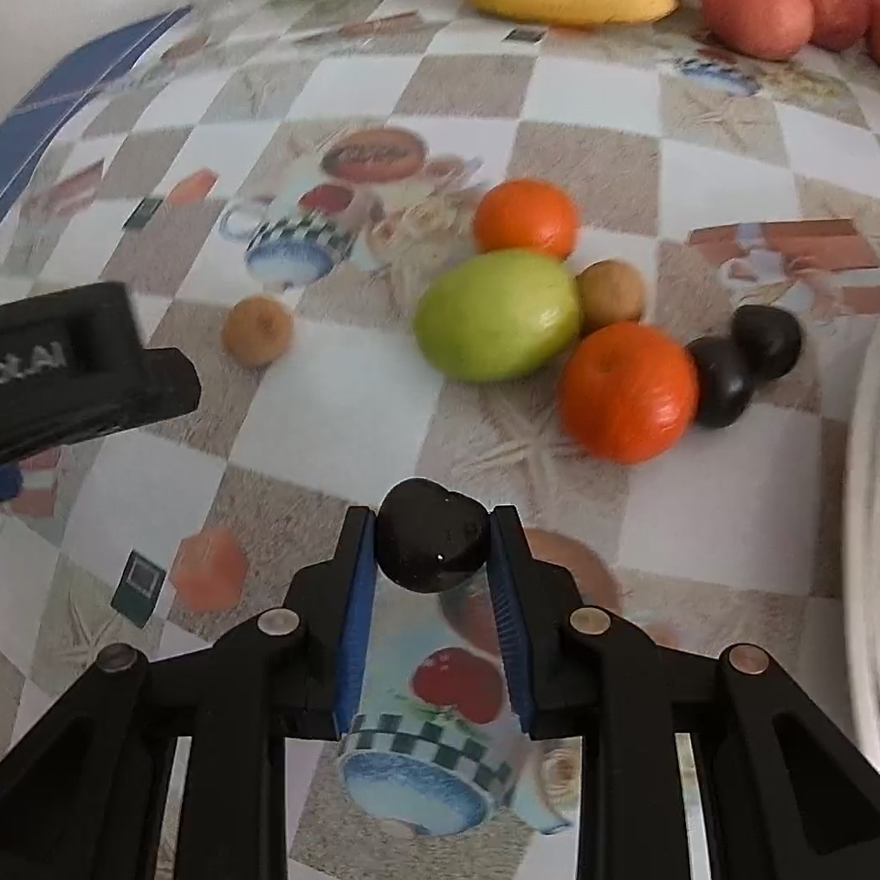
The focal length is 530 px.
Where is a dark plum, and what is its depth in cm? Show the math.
Position in the image: (432, 537)
Opposite edges: (408, 590), (451, 491)
Span in pixels = √((451 - 408)² + (590 - 491)²) = 108 px
Physical span ≈ 2.4 cm
Distance from the camera = focal length · physical span / span in pixels = 530 · 2.4 / 108 = 11.8 cm
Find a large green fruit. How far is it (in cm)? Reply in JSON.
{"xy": [495, 314], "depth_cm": 14.4}
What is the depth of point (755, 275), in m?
0.169
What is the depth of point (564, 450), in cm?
15.7
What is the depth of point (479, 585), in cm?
14.4
